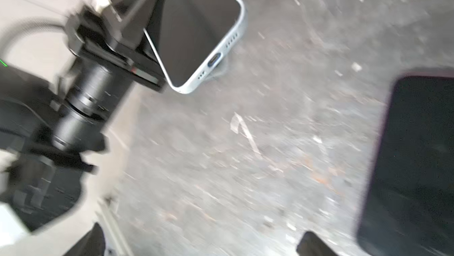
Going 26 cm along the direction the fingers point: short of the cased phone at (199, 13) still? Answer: no
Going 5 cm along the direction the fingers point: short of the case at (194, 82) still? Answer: yes
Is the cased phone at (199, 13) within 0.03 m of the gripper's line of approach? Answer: no
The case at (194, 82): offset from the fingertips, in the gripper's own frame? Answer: left 0.3 cm, then up 3.2 cm, then forward 9.2 cm
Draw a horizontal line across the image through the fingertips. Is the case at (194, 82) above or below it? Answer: above
